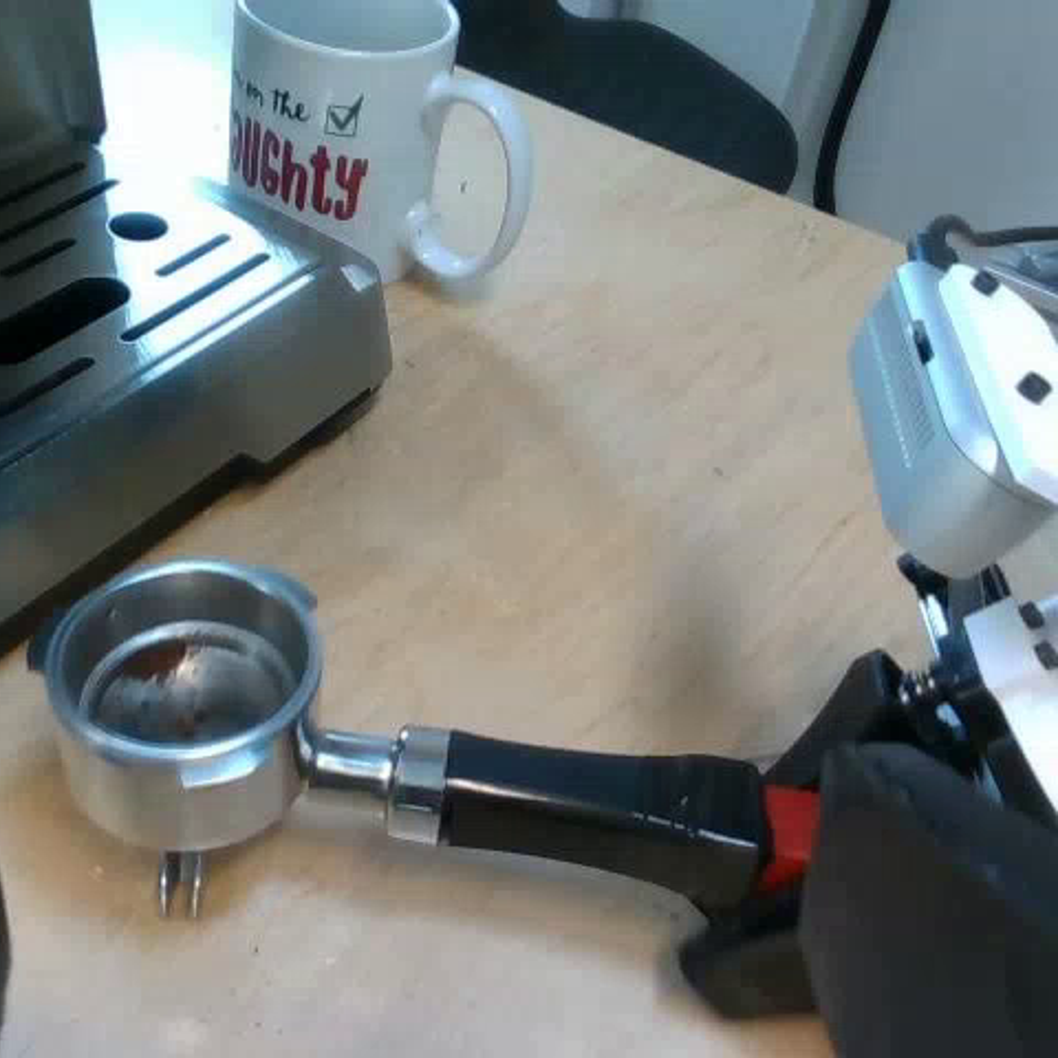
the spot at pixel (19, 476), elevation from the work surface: 54 millimetres
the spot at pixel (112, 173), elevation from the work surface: 57 millimetres
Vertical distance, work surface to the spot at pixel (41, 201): 57 millimetres
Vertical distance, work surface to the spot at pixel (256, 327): 56 millimetres
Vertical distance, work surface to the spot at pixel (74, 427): 56 millimetres
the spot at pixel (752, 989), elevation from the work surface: 18 millimetres
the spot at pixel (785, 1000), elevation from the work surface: 17 millimetres
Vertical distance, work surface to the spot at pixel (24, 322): 54 millimetres
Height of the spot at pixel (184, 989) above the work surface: 0 millimetres
